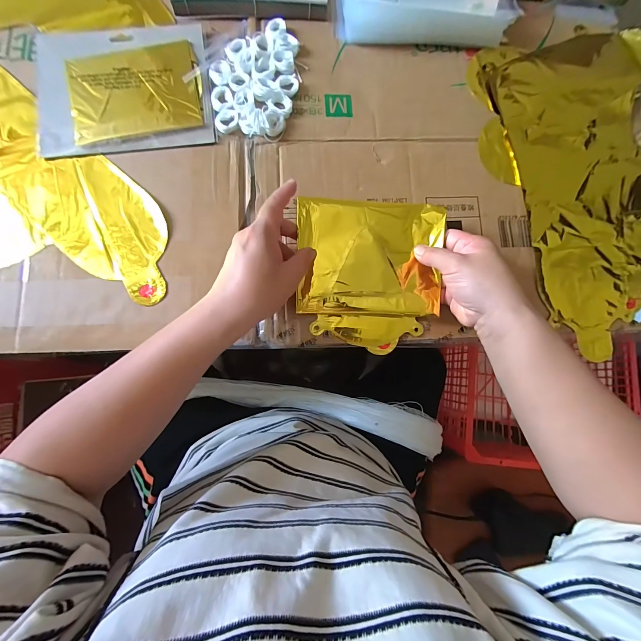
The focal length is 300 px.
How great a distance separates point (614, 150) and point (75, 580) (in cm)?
65.9

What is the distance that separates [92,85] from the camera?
1.164 ft

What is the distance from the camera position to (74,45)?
14.46 inches

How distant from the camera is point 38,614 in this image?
149mm

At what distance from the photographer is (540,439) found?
264 mm

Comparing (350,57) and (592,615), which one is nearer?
(592,615)

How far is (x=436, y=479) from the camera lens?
65.0cm

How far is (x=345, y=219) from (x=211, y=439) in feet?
1.107

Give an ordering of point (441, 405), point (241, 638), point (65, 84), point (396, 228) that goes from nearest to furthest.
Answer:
1. point (241, 638)
2. point (396, 228)
3. point (65, 84)
4. point (441, 405)

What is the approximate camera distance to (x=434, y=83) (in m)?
0.385

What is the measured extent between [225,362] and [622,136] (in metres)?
1.031

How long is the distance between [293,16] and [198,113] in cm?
18.9

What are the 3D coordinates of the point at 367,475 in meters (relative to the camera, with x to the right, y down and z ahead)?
(0.057, 0.186, 0.357)

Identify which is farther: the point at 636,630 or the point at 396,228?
the point at 396,228

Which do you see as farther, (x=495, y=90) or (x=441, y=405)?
(x=441, y=405)

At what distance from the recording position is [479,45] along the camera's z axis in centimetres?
39.6

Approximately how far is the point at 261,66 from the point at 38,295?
37.4 centimetres

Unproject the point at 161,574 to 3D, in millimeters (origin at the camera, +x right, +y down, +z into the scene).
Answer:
(-90, 144, 168)

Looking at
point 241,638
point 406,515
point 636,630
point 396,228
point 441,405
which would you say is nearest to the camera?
point 241,638

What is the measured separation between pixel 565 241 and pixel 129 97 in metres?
0.549

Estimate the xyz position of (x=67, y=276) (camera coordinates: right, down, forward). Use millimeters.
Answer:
(-276, -48, 323)

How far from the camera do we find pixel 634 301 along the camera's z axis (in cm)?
35.1

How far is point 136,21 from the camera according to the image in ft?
1.266
